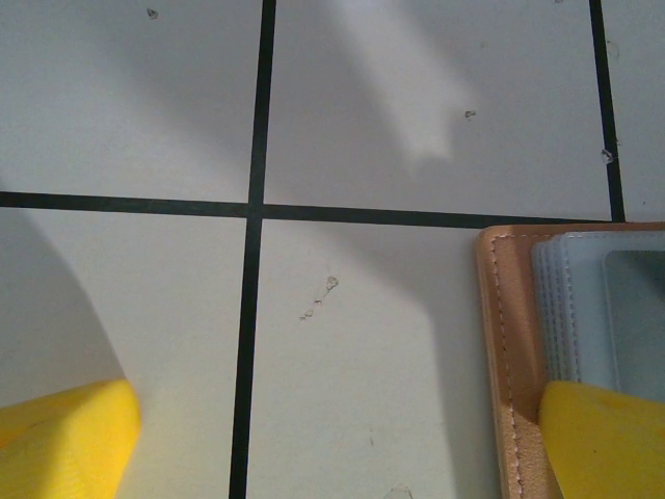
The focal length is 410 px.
Input: 4.6 cm — is pixel (295,294) closer than that to the camera? True or false?
Output: False
Input: 4 cm — is pixel (581,388) closer than that to the camera? True or false?
Output: False
Input: 5 cm — is pixel (185,454) closer than that to the camera? True or false?
Output: False
Input: 4.3 cm — is pixel (246,276) closer than that to the camera? True or false?
Output: False
Input: 20 cm — is pixel (360,333) closer than that to the camera? True or false?
Output: True
Input: 24 cm — is pixel (169,265) closer than that to the camera? True or false?
Output: True
Input: does pixel (277,429) sit further than 20 cm away from the lens
True or false?
Output: False
